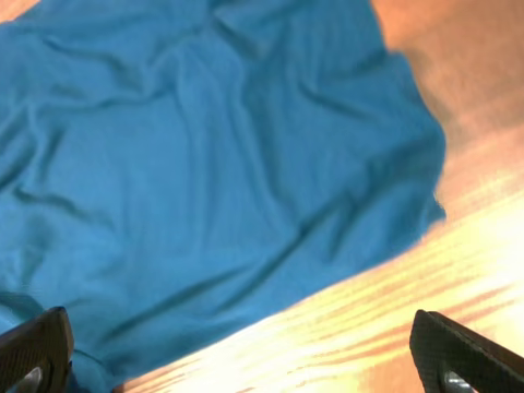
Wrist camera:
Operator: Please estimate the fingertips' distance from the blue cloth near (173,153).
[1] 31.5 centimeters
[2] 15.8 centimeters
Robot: [1]
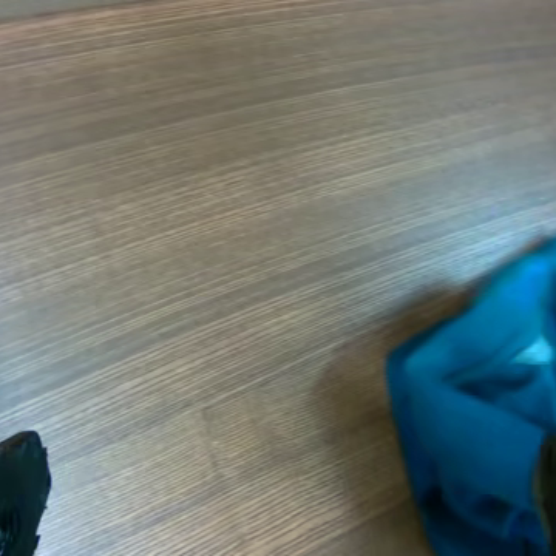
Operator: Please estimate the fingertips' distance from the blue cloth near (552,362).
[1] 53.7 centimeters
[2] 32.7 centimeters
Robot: [2]
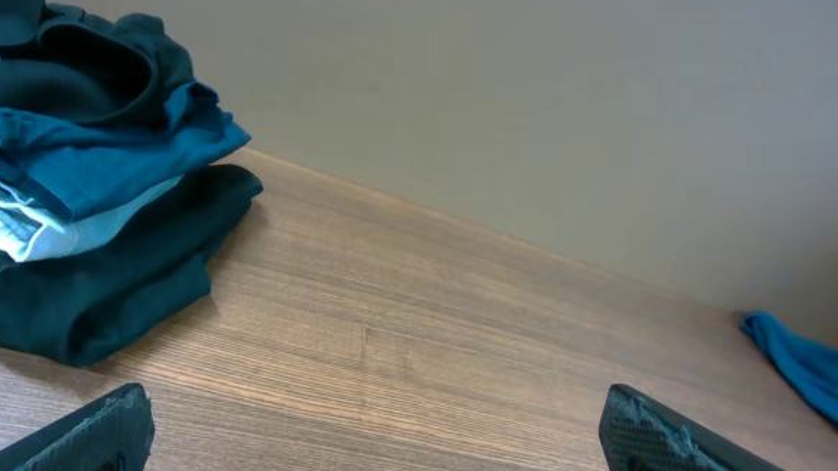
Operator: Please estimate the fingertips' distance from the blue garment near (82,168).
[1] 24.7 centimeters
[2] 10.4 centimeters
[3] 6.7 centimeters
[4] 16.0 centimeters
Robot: [1]
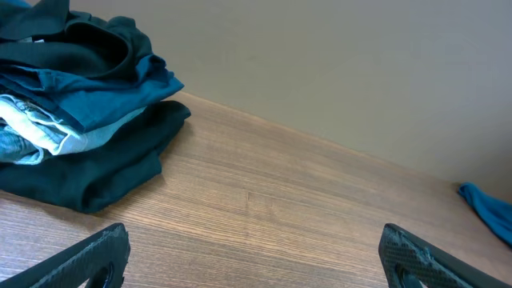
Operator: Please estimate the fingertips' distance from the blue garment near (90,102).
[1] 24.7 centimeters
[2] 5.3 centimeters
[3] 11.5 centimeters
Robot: [1]
